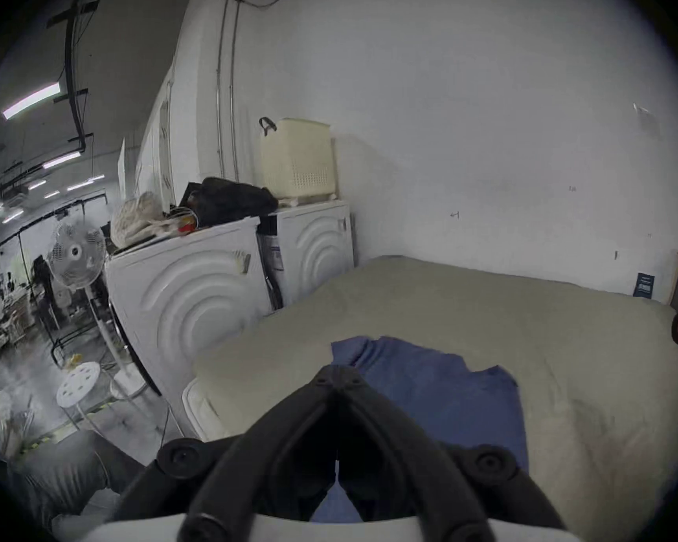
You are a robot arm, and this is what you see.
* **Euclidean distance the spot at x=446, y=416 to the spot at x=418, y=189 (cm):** 110.6
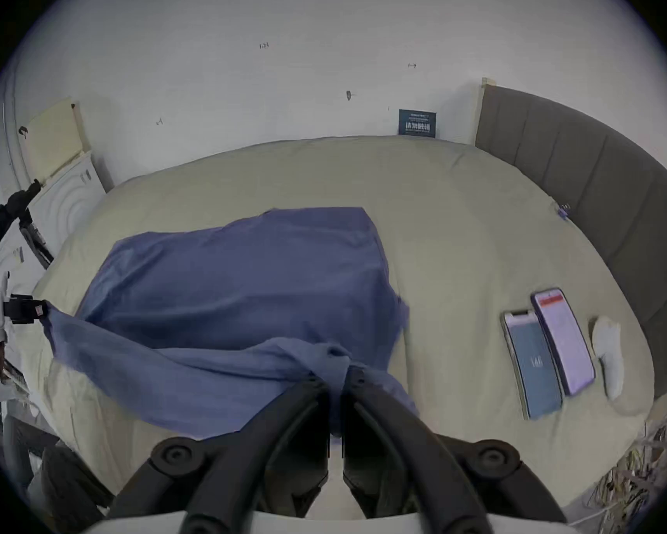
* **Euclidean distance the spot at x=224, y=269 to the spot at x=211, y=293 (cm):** 4.5
